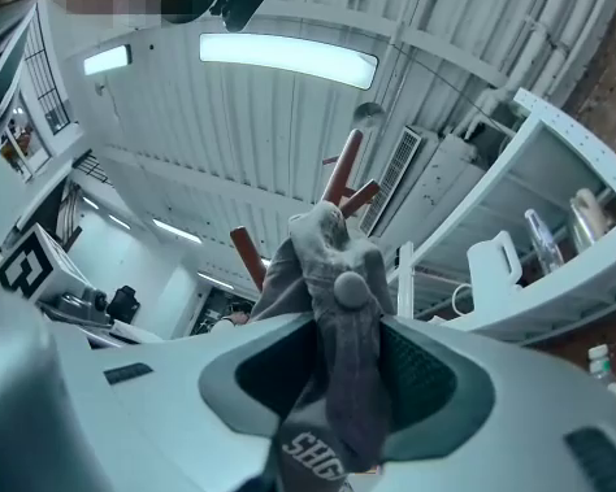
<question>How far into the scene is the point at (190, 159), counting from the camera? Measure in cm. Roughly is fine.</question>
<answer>241 cm</answer>
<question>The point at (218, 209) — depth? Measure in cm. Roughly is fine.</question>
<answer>321 cm</answer>
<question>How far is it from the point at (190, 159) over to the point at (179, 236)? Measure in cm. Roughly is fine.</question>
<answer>313 cm</answer>
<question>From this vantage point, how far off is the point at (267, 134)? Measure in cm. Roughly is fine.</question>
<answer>176 cm</answer>
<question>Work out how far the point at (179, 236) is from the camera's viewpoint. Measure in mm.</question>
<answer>4851 mm</answer>
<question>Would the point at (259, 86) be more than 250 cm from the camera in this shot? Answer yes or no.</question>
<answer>no</answer>
